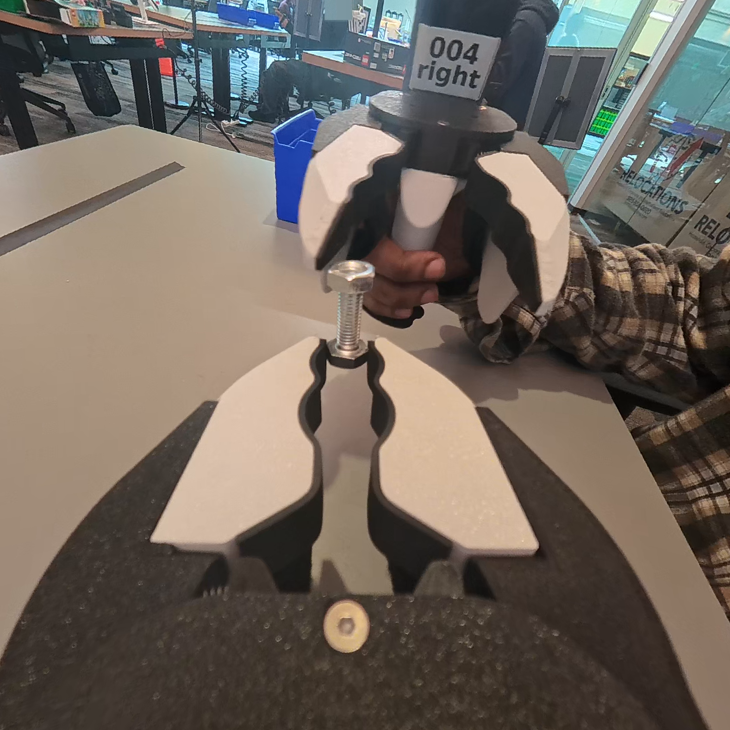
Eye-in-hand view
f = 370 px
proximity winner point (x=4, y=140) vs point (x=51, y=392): point (x=51, y=392)
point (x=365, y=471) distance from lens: 9.6 inches
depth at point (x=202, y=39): 103.7 inches
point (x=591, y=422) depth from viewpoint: 13.0 inches
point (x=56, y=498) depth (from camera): 7.4 inches
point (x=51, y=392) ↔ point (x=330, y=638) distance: 10.7 inches
